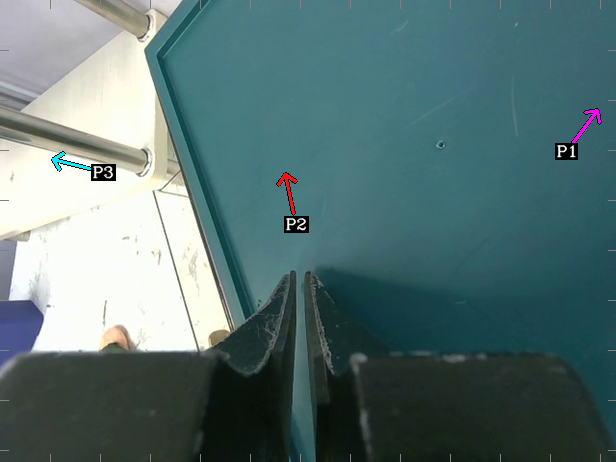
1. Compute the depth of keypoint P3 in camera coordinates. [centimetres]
51.6
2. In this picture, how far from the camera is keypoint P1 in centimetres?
10.5
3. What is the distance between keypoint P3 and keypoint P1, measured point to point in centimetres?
60.1
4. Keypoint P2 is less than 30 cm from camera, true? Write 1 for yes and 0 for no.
1
